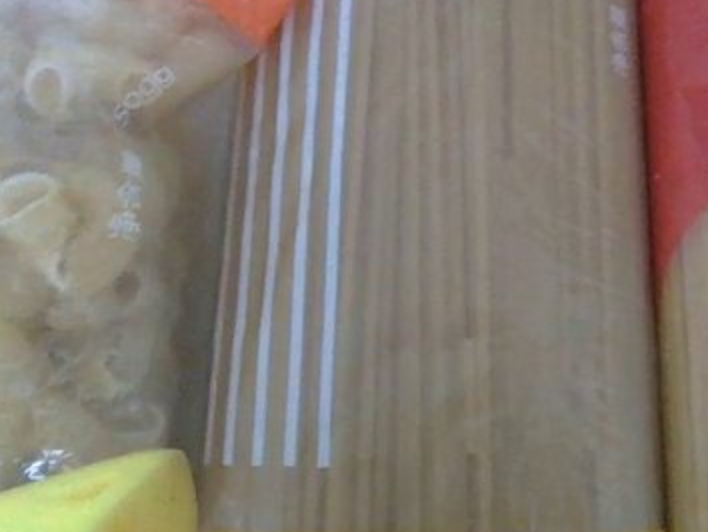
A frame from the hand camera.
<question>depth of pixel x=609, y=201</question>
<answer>13.7 centimetres</answer>
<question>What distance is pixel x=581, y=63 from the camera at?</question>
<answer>14.0 centimetres</answer>
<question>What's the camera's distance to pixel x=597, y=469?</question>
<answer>12.9 centimetres</answer>
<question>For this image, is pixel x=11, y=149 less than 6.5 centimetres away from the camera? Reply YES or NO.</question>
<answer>NO</answer>
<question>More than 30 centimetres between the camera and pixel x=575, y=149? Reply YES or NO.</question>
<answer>NO</answer>
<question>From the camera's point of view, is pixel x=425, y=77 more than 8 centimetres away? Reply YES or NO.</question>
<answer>YES</answer>
